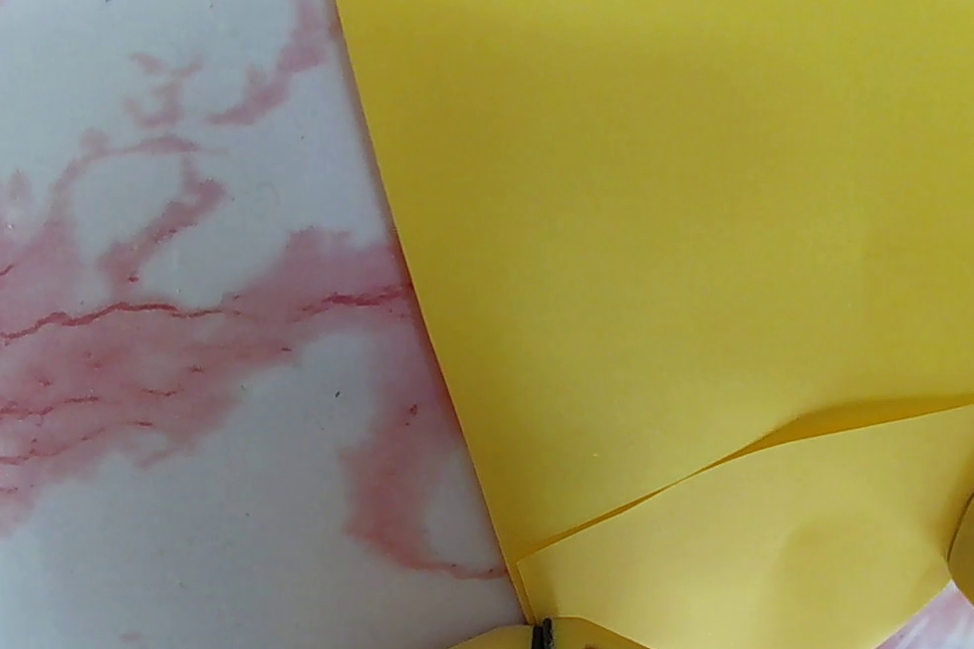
Operator: Robot, is the yellow sheet at [717, 102] under 3 cm from your finger tips? Return a boolean.
Robot: false
